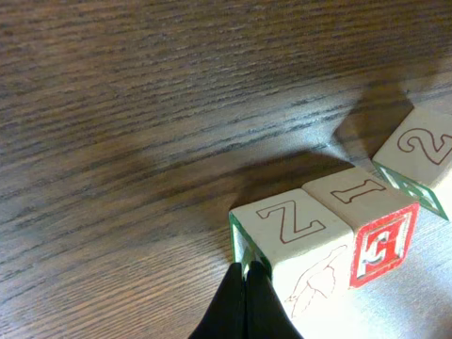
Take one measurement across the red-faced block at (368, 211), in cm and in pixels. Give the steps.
Physical size ≈ 4.1 cm
Edges: (347, 169), (395, 266)
Size in pixels = √((395 - 347)² + (266 - 169)²) = 108 px
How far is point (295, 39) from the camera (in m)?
0.093
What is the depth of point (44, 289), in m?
0.089
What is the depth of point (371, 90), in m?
0.116
